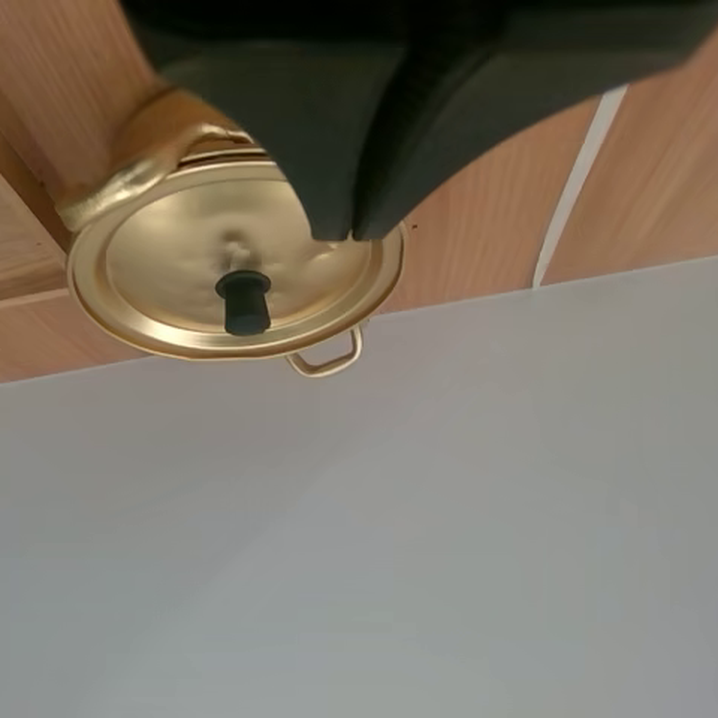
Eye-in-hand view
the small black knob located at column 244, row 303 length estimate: 32 millimetres.
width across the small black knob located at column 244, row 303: 20 millimetres.
